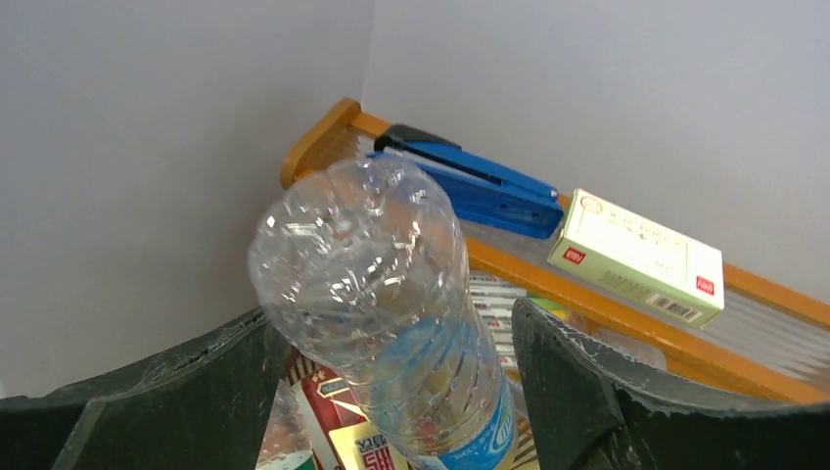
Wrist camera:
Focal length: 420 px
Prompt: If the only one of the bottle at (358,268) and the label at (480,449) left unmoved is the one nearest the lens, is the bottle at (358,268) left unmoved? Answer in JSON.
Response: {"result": "yes"}

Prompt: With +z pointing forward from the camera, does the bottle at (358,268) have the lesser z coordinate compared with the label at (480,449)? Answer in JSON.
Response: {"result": "yes"}

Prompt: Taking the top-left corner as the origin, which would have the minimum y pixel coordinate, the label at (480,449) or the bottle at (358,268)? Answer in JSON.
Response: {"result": "the bottle"}

